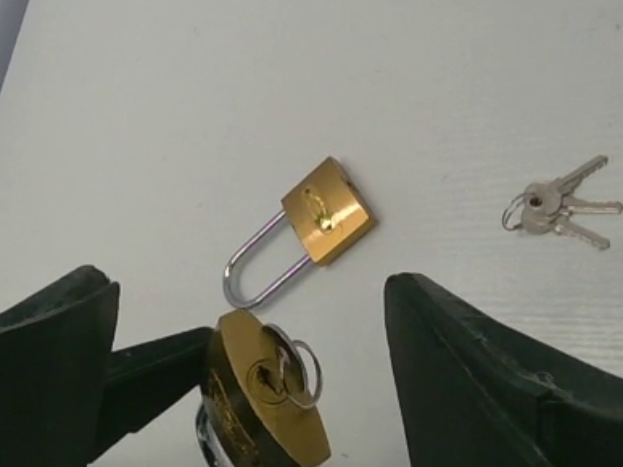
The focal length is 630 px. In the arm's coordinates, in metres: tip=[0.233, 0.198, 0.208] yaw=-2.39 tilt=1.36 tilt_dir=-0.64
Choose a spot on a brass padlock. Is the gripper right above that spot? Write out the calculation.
Brass padlock: pixel (259, 430)
Going straight down, the gripper lands at: (532, 389)
Offset right in the image: about -0.019 m
Offset up in the image: about -0.029 m
Image right, in the arm's axes = (cos(yaw), sin(yaw)) = (cos(-2.39), sin(-2.39)) = (-0.731, -0.683)
Image up, in the arm's axes = (-sin(yaw), cos(yaw)) = (0.683, -0.731)
Move = offset right * image right + offset up * image up = -0.019 * (-0.731, -0.683) + (-0.029) * (0.683, -0.731) = (-0.006, 0.034) m
Goal = tip + move = (0.233, 0.198) + (-0.006, 0.034) = (0.227, 0.232) m
Distance to move = sqrt((-0.006)^2 + 0.034^2) = 0.035 m
Lined up (within 0.02 m)? 0.035 >= 0.02, so no
